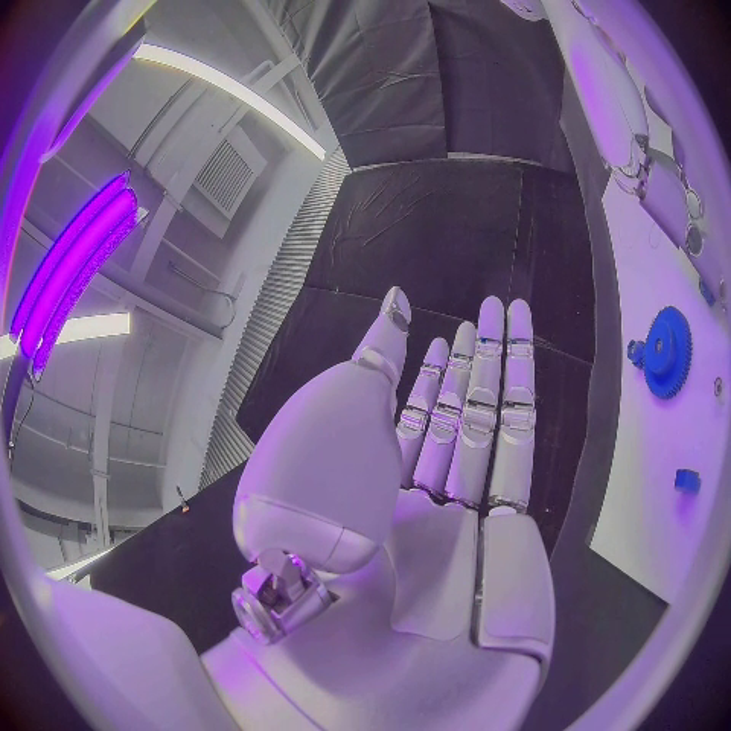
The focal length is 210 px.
Based on this photo, what's the distance between the point at x=501, y=203 and the point at x=468, y=178?
a) 219 mm
b) 436 mm
a) 219 mm
please estimate depth for the point at x=402, y=151
a) 498 mm
b) 960 mm
b) 960 mm
Of the point at x=501, y=203 and the point at x=270, y=183, which lies nearer to the camera?
a) the point at x=270, y=183
b) the point at x=501, y=203
b) the point at x=501, y=203
What's the camera depth reading for the point at x=217, y=532?
a) 513 mm
b) 288 mm
c) 162 mm
a) 513 mm
